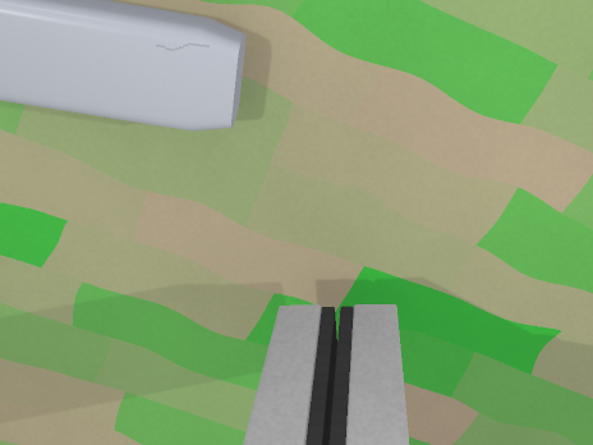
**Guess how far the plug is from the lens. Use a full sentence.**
From the lens, the plug is about 105 millimeters away.

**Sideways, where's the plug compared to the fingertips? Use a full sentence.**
The sideways correction needed to align the end effector with the plug is 34 millimeters to the left.

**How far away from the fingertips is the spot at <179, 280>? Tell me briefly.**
Distance from the fingertips to the spot at <179, 280>: 33 millimeters.

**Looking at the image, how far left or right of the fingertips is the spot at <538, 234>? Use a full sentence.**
To line the gripper up with the spot at <538, 234>, it needs to move 35 millimeters to the right.

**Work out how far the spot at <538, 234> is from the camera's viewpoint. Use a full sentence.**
The distance from the camera to the spot at <538, 234> is 129 millimeters.

